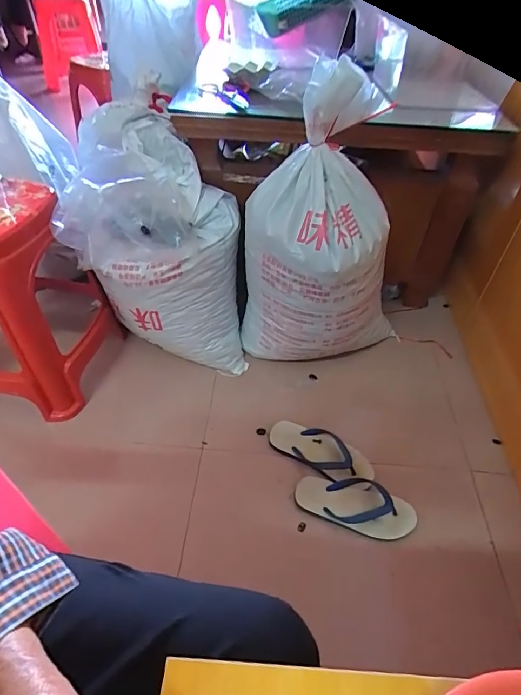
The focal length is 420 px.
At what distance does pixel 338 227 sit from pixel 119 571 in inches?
26.26

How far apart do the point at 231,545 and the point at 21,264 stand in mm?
670

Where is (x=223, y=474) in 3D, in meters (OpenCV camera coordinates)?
(-0.078, 0.267, 0.881)

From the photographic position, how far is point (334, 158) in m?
0.784

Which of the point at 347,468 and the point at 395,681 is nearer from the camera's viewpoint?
the point at 395,681

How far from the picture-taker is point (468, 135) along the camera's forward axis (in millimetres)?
953

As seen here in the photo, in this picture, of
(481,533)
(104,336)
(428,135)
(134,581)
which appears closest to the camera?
(134,581)

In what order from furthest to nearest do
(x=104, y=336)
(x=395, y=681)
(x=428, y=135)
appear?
(x=104, y=336)
(x=428, y=135)
(x=395, y=681)

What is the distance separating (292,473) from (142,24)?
3.675 ft

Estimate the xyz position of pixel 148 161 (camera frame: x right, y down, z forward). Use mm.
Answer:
(-243, -404, 911)

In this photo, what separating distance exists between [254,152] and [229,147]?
0.390ft

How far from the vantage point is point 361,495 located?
83.9 centimetres

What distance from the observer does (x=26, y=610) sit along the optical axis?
25.9 cm

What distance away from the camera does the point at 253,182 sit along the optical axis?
0.977 m

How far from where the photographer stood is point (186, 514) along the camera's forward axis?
84.2 centimetres

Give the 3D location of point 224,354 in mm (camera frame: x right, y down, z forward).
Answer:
(-91, 17, 1055)

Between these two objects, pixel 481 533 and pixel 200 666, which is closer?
pixel 200 666

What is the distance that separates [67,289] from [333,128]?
0.784 m

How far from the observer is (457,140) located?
3.113 feet

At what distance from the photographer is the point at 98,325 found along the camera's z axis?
1044 mm

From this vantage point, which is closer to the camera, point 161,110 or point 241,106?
point 241,106

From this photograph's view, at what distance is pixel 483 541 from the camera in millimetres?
807

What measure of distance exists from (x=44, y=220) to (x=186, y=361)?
45.0 cm
